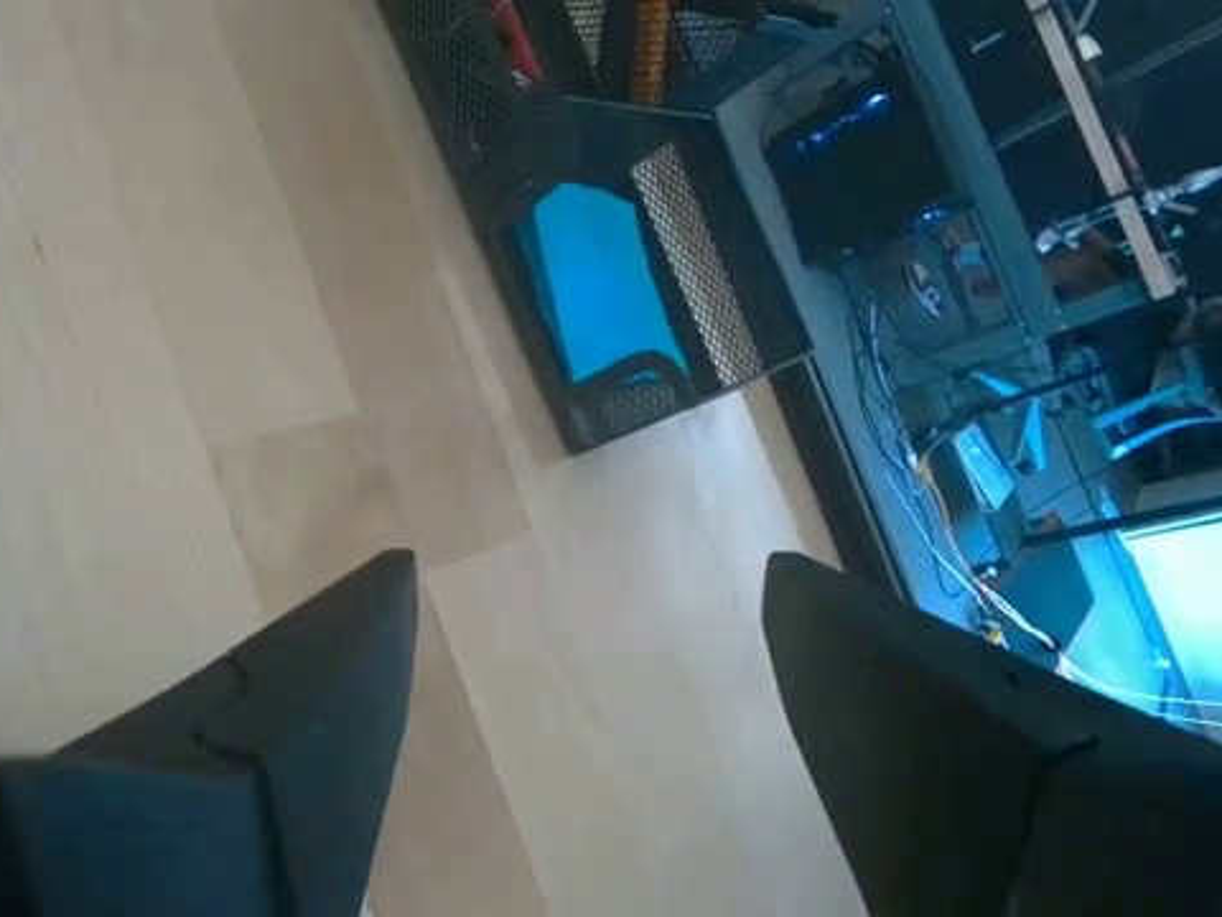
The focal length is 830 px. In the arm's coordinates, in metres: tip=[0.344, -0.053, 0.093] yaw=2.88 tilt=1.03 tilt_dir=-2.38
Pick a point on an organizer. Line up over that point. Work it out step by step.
Organizer: at (594, 281)
Where the gripper would land: (250, 706)
Offset right in the picture ≈ 0.102 m
Offset up in the picture ≈ 0.162 m
Picture right, in the arm's axes = (cos(yaw), sin(yaw)) = (cos(2.88), sin(2.88)) = (-0.966, 0.259)
Picture up, in the arm's axes = (-sin(yaw), cos(yaw)) = (-0.259, -0.966)
Move = offset right * picture right + offset up * picture up = 0.102 * (-0.966, 0.259) + 0.162 * (-0.259, -0.966) = (-0.140, -0.130) m
Goal = tip + move = (0.344, -0.053) + (-0.140, -0.130) = (0.204, -0.183) m
Distance to move = sqrt((-0.140)^2 + (-0.130)^2) = 0.191 m
Already lined up (within 0.02 m)? 0.191 >= 0.02, so no
